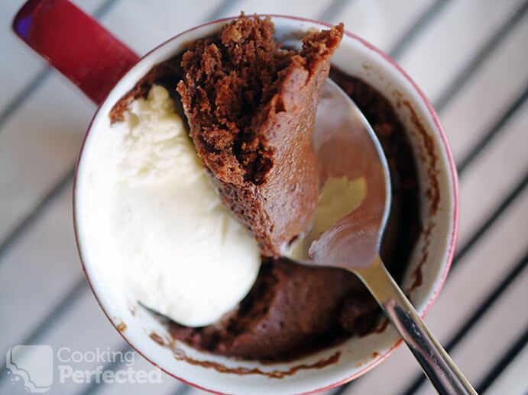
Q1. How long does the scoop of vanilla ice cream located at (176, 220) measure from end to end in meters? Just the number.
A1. 0.054

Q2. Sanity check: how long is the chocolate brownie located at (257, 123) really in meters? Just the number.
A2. 0.048

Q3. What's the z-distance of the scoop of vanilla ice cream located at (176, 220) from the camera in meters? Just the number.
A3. 0.132

